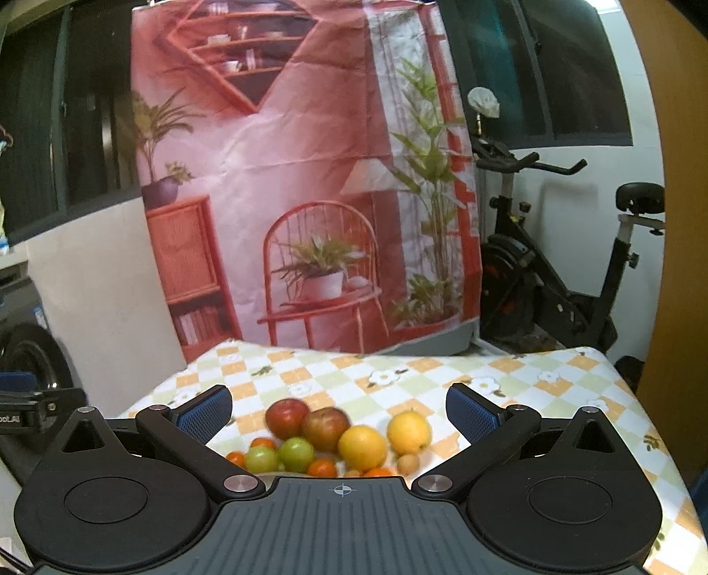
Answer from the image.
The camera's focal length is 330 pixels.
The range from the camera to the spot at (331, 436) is 15.8 in.
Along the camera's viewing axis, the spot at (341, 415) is 16.7 in out.
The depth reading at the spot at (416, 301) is 51.3 in.
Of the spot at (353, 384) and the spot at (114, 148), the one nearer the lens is the spot at (353, 384).
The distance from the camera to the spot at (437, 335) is 54.6 in.
